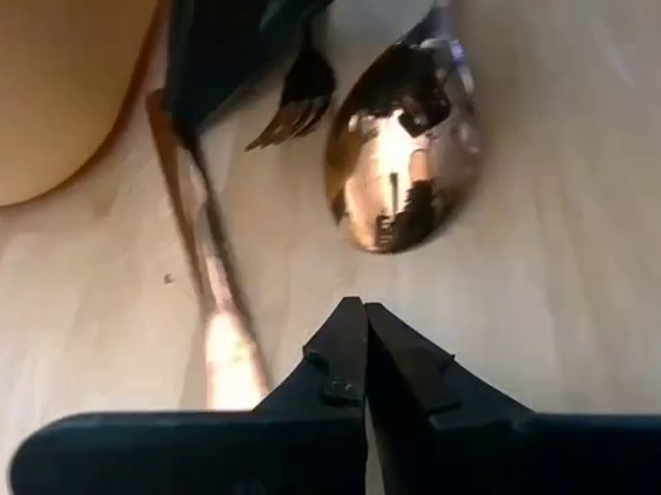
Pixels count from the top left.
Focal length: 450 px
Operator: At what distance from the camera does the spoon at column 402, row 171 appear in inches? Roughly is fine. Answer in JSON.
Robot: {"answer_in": 4}
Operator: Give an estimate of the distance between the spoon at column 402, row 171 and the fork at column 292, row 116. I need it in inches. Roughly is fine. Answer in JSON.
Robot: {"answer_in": 2}
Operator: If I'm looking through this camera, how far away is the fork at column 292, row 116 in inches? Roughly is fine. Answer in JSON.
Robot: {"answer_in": 6}
